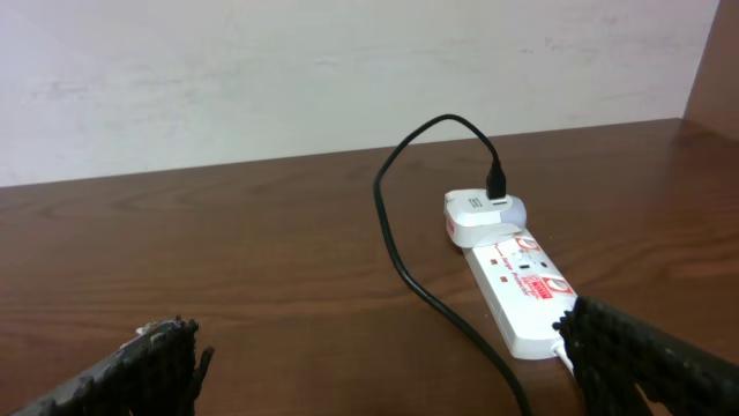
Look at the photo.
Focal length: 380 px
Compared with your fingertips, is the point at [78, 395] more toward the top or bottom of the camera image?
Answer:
bottom
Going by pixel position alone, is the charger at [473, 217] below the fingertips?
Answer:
no
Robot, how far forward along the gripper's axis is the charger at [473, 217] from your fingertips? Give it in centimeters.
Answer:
23.7
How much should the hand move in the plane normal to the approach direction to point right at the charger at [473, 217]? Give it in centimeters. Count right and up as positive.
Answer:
9.7, -8.1
